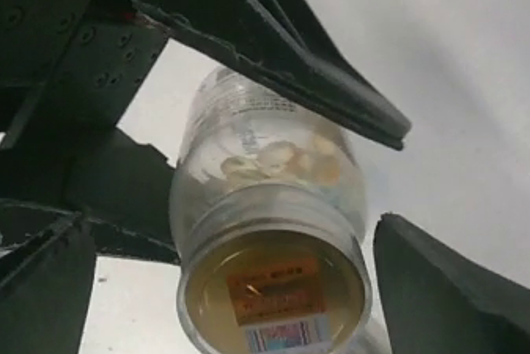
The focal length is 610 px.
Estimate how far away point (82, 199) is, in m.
0.163
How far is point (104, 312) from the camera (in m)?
0.427
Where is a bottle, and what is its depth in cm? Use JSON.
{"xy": [268, 186], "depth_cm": 13.3}
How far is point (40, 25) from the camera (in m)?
0.146
